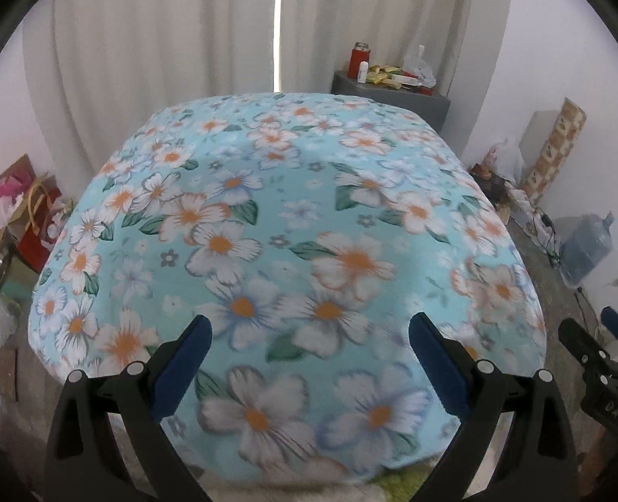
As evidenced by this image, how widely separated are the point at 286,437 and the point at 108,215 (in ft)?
0.933

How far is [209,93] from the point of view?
2.984ft

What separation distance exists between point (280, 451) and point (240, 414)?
0.113 ft

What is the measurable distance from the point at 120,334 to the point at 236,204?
0.164m

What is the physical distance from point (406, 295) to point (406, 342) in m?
0.040

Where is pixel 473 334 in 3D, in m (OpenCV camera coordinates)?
(0.141, 0.072, 0.169)

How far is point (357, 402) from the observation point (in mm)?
133

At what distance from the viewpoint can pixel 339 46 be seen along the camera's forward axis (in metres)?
0.876

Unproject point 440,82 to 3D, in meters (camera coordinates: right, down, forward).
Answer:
(0.791, -1.014, 1.075)

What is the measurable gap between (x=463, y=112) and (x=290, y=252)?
4.610 feet

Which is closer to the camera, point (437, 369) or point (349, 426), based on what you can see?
point (437, 369)

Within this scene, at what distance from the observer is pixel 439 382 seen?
2.91 inches

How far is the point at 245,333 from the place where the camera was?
0.160 metres

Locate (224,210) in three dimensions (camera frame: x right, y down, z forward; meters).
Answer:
(-0.083, -0.040, 0.229)

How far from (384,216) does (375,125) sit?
0.746 ft

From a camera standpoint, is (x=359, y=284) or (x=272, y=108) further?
(x=272, y=108)

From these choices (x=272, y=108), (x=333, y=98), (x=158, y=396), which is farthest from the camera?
(x=333, y=98)

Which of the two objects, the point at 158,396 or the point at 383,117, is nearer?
the point at 158,396

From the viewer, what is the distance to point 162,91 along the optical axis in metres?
0.825

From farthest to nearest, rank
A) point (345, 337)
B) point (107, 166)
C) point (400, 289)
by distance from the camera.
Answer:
point (107, 166), point (400, 289), point (345, 337)

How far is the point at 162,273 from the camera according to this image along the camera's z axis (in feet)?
0.594

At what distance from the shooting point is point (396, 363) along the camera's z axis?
0.504 feet

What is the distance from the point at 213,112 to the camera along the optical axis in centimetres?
38.7
